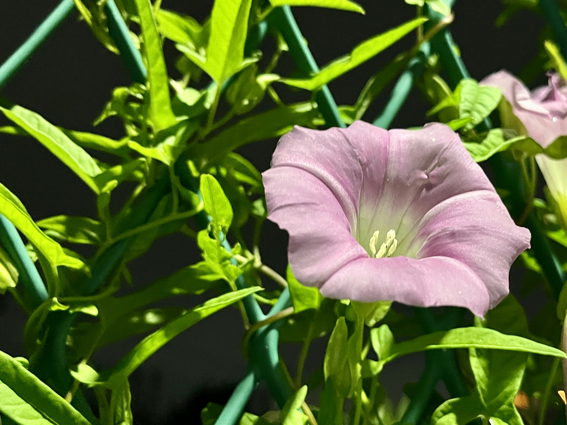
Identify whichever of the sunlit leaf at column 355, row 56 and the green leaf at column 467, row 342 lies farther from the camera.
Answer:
The sunlit leaf
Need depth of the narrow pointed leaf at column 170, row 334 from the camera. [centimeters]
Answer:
Approx. 15.0 cm
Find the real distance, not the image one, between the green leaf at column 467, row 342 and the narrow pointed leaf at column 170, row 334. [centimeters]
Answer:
Approx. 6.1 cm
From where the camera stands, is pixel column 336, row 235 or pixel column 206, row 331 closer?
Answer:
Pixel column 336, row 235
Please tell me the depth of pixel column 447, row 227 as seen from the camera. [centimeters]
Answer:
Approx. 15.5 cm
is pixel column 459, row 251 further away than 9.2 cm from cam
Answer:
Yep
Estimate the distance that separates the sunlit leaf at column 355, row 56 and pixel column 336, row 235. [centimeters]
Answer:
Approx. 5.7 cm
